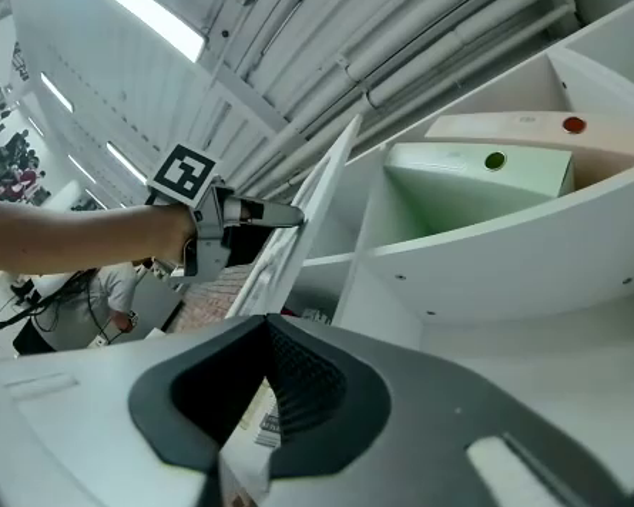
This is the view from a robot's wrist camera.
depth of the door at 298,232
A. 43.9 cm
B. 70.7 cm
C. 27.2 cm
C
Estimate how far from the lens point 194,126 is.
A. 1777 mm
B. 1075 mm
A
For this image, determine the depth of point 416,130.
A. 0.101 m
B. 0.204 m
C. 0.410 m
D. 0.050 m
C
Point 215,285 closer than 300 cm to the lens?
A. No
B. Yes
B
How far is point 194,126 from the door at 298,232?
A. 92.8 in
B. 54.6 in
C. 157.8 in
A
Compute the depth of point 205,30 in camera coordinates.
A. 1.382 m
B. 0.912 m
B
